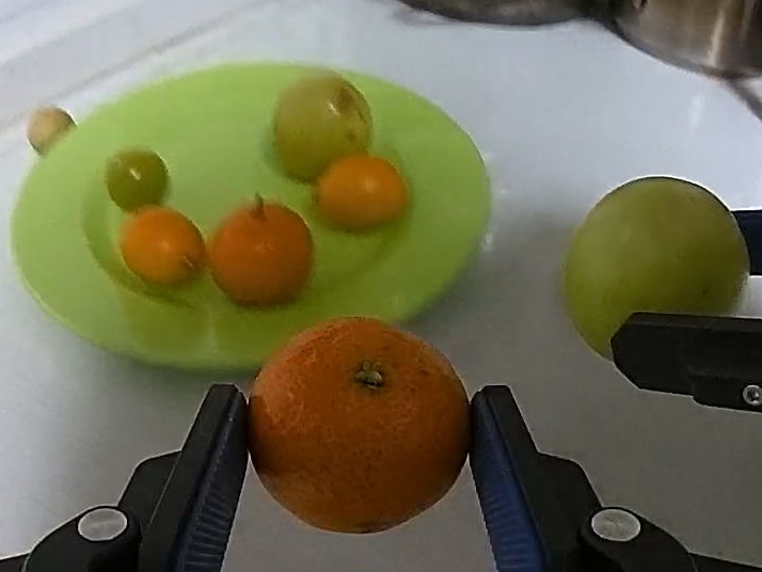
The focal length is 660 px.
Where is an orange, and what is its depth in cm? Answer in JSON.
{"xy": [355, 413], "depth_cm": 10.4}
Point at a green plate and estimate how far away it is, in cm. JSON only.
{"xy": [207, 124], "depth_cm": 35.2}
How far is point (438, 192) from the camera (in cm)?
29.6
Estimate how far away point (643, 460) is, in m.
0.204
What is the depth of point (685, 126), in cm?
37.8
